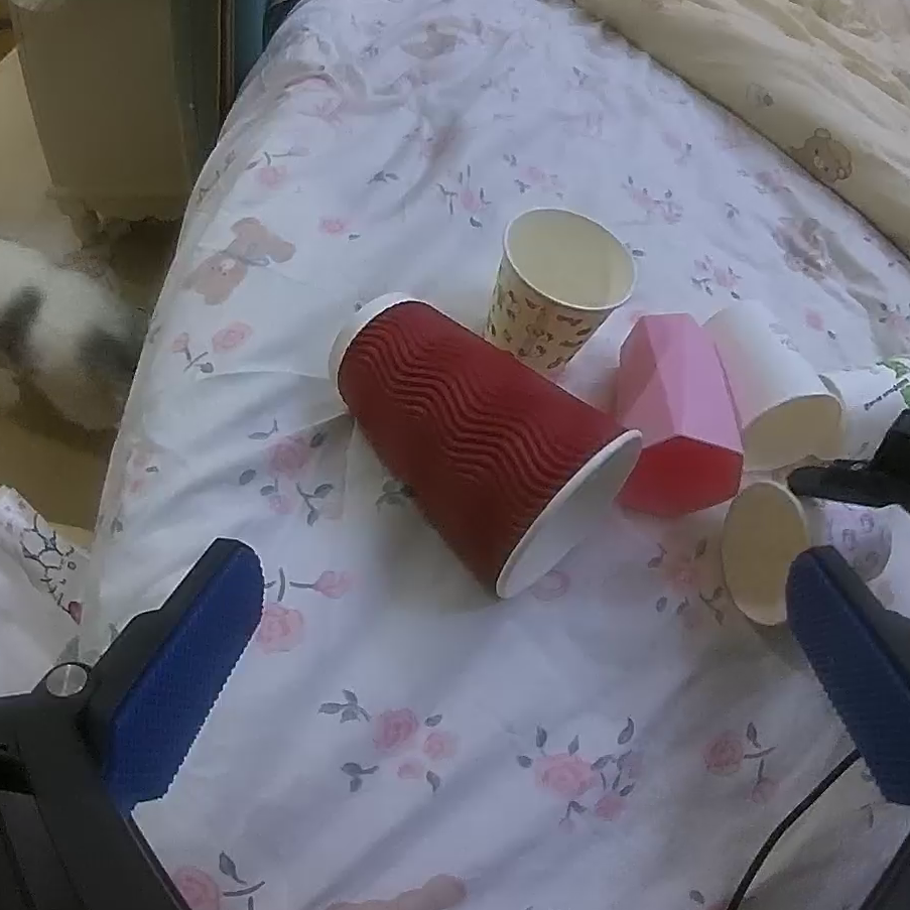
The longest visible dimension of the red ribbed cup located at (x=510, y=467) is 136 mm.
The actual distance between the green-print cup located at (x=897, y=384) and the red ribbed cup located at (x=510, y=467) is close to 253 mm.
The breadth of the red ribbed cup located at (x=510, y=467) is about 72 mm.
